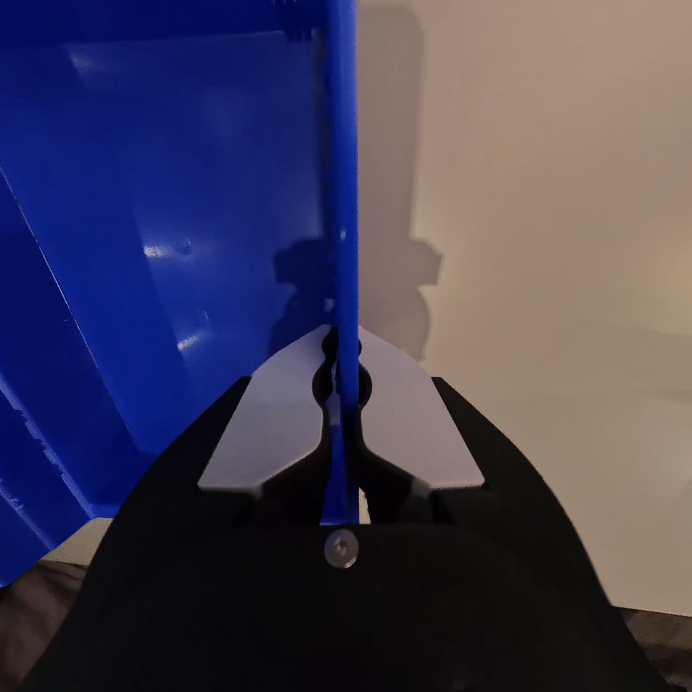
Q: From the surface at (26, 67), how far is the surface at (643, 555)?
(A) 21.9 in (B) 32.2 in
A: (A) 21.9 in
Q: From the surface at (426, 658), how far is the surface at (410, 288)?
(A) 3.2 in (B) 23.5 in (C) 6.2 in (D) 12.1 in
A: (C) 6.2 in
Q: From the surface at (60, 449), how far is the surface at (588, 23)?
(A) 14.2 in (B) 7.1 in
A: (A) 14.2 in
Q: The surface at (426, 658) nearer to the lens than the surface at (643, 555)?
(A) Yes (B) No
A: (A) Yes
